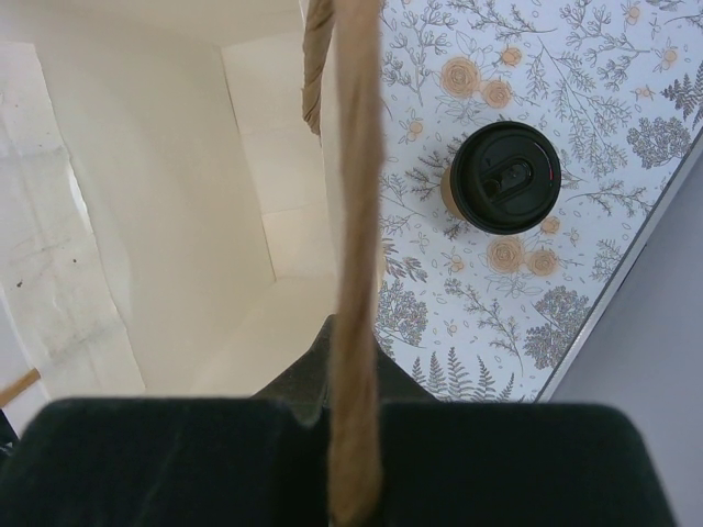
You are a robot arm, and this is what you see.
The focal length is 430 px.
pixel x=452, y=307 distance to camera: 44.3 cm
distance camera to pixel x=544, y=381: 45.7 cm
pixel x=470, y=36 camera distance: 42.1 cm
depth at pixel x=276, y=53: 36.8 cm
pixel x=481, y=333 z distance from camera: 44.8 cm
